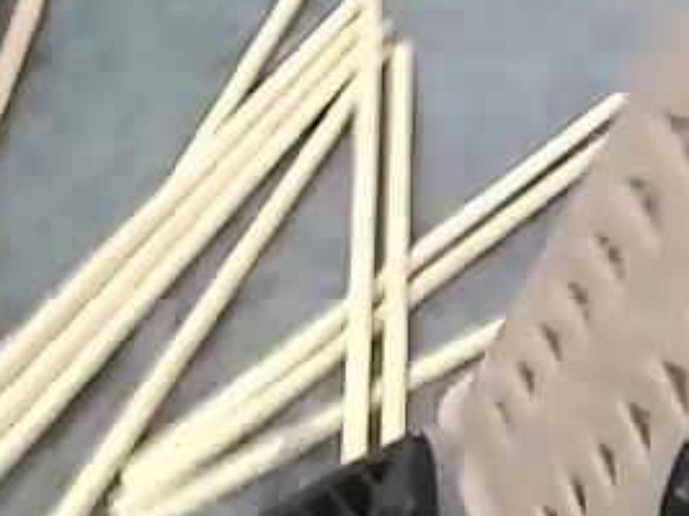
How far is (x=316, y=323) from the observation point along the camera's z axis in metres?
0.291

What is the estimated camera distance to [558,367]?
0.721 feet

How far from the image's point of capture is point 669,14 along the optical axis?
0.402 metres

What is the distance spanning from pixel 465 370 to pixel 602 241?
104mm

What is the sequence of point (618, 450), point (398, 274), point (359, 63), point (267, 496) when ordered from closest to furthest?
point (618, 450) < point (267, 496) < point (398, 274) < point (359, 63)

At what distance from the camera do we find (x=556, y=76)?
1.210 feet

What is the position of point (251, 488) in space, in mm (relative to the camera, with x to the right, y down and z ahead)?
(-20, 51, 265)

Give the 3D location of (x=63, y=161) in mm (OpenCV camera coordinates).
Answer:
(-69, -24, 308)

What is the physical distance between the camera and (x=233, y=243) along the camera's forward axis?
0.304 metres

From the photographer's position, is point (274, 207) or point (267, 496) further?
point (274, 207)

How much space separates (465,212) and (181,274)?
8.0 centimetres

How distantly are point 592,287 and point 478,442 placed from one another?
0.073 meters

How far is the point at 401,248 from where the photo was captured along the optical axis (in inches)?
12.23

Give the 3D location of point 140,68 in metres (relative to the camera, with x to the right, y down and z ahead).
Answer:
(-0.055, -0.052, 0.333)

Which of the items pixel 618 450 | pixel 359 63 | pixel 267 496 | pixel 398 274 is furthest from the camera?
pixel 359 63

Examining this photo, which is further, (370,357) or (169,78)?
(169,78)

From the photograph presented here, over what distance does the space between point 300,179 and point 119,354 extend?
0.070 m

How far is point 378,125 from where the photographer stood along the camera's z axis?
33.8 centimetres

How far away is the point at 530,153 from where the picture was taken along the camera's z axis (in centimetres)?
34.6

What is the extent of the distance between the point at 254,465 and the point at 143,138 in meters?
0.098

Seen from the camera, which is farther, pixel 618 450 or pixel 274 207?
pixel 274 207

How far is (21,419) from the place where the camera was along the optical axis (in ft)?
0.863

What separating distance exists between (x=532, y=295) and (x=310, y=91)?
0.436 ft
